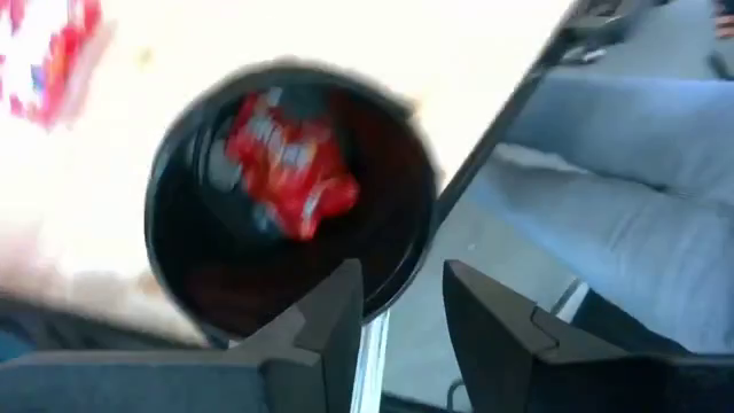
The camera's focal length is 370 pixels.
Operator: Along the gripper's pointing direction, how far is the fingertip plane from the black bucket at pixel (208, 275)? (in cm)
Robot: ~7.7 centimetres
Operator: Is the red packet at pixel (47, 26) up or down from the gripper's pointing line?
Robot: up
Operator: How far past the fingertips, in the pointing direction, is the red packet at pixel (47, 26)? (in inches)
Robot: ~5.2 inches
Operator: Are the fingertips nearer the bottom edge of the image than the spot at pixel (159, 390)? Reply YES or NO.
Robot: NO
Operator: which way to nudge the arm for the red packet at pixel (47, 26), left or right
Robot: left
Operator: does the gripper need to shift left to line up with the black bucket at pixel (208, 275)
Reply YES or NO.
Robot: YES
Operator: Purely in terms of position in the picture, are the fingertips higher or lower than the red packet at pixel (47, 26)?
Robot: lower
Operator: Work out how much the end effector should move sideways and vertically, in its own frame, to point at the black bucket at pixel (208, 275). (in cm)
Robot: left: 9.7 centimetres, then down: 4.5 centimetres
